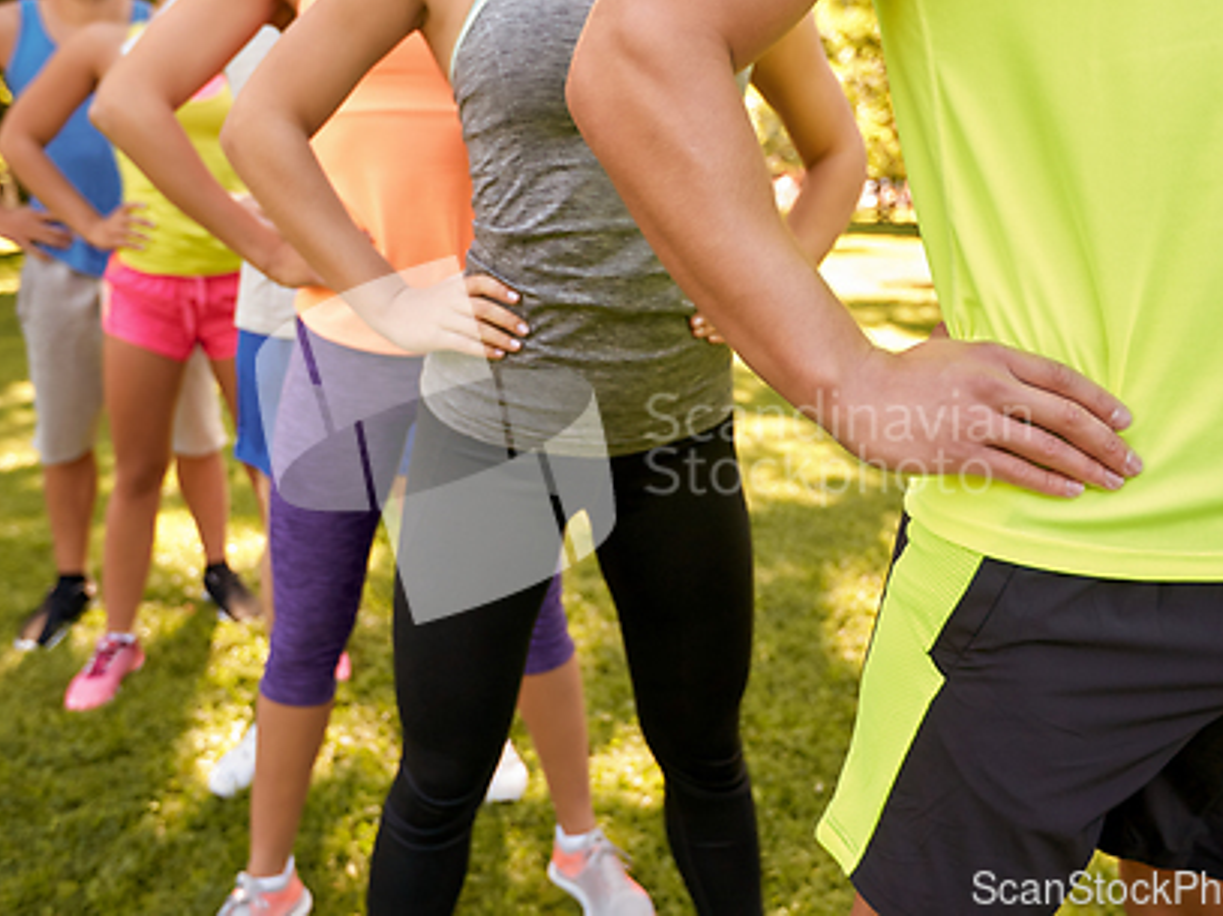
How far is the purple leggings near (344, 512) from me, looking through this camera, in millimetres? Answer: Estimated at 1481 millimetres.
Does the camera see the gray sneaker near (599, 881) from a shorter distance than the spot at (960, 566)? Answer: No
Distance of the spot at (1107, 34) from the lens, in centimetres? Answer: 81.1 centimetres or so.
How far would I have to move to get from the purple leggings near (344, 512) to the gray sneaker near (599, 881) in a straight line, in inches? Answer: Around 25.6 inches, point to point.
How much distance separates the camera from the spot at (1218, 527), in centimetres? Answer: Roughly 85.8 centimetres.
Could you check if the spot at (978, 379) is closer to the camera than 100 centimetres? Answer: Yes
